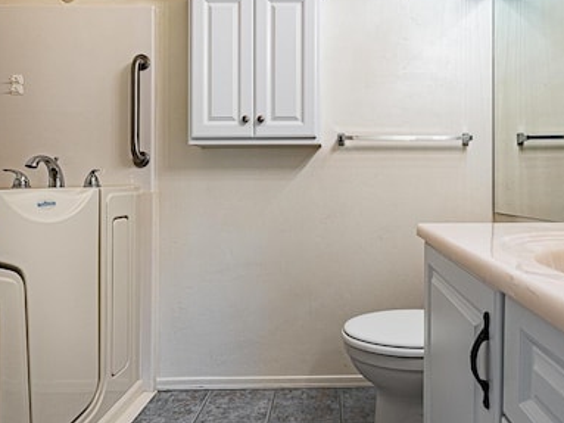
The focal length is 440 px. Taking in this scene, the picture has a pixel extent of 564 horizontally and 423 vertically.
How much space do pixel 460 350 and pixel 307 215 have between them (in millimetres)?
1261

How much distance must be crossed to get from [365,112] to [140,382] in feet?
5.16

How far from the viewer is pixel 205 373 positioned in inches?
84.6

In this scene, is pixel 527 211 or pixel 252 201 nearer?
pixel 527 211

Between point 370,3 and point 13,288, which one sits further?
point 370,3

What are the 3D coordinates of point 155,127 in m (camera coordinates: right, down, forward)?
(-0.57, -0.39, 2.09)

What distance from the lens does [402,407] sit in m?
1.47

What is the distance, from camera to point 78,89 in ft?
6.90

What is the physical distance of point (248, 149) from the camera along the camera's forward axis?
2.04 metres

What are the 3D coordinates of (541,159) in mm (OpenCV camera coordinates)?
(994, -197, 1563)

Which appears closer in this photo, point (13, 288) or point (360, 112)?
point (13, 288)

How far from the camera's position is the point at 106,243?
5.85 feet

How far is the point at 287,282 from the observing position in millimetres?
2091

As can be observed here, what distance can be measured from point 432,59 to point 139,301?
5.65 feet

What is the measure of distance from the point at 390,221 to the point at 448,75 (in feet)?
2.40

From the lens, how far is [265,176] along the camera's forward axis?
2.05 m

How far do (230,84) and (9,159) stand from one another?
110cm

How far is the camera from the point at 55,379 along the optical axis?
4.89 feet

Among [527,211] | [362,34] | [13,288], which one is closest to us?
[13,288]

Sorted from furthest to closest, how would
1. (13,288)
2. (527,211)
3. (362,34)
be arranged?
(362,34)
(527,211)
(13,288)

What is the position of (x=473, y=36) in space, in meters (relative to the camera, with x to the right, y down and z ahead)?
(0.90, -0.82, 1.90)

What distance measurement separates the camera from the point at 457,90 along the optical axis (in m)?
1.93

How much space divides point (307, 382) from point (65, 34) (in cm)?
193
